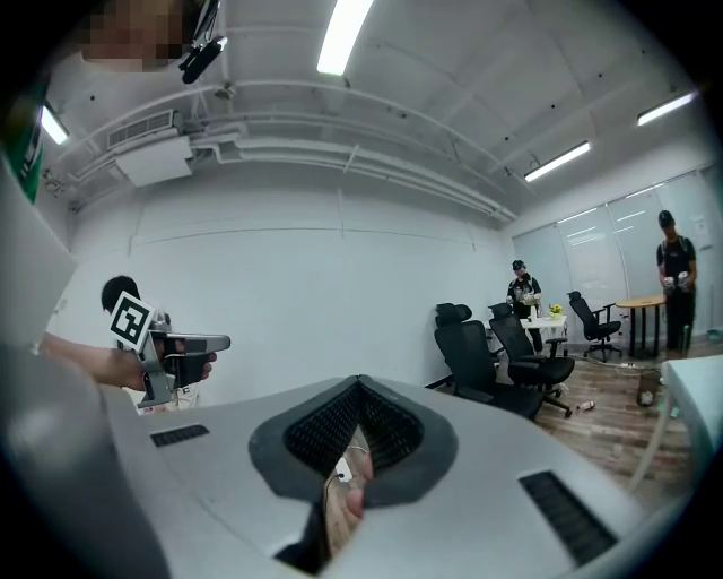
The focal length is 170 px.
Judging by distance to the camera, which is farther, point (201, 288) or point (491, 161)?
point (491, 161)

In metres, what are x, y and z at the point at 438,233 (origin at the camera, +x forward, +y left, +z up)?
(2.381, -1.202, 0.904)

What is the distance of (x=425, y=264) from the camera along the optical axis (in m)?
2.20

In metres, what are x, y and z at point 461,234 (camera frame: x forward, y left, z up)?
(2.574, -1.731, 0.994)

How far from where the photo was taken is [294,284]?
63.68 inches

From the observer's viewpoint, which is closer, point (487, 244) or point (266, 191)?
point (266, 191)

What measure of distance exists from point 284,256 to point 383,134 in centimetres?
183.4

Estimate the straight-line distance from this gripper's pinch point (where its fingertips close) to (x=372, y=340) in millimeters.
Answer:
1770

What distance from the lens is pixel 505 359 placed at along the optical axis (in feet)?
7.40

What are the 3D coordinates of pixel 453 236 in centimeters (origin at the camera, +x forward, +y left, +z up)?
(249.2, -152.0, 90.9)

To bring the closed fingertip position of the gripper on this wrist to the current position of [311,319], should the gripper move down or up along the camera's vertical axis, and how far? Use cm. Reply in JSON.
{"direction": "down", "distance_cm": 20.6}

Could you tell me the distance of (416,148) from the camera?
2.15 meters

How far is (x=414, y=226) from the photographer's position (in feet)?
7.31

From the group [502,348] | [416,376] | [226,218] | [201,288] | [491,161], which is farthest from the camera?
[502,348]

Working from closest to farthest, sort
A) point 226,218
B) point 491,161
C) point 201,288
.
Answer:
point 201,288 < point 226,218 < point 491,161

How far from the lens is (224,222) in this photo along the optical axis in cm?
143.3

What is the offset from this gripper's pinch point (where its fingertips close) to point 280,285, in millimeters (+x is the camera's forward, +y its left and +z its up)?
(1465, 759, 126)

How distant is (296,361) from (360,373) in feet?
2.23

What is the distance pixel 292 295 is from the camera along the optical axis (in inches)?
62.92

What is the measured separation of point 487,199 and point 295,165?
9.419 ft

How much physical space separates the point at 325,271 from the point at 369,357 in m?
1.03

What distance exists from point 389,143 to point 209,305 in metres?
3.12

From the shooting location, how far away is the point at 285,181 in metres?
1.71

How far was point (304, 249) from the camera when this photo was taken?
169.3cm

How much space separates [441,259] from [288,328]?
217.1cm

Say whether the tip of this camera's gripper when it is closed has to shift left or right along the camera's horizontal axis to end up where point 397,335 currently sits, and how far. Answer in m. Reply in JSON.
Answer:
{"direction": "right", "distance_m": 0.439}

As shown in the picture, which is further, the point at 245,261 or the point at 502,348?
the point at 502,348
